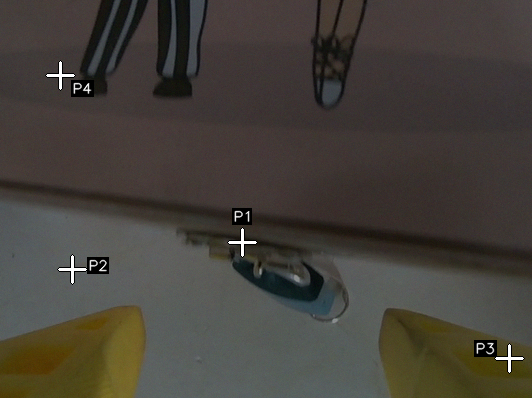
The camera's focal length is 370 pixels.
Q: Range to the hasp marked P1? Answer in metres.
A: 0.056
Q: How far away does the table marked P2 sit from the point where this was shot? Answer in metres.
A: 0.150
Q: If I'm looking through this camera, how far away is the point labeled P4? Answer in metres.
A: 0.061
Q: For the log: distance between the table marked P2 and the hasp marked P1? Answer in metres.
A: 0.123
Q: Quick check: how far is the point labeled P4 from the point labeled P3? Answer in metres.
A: 0.093
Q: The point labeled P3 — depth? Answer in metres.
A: 0.066
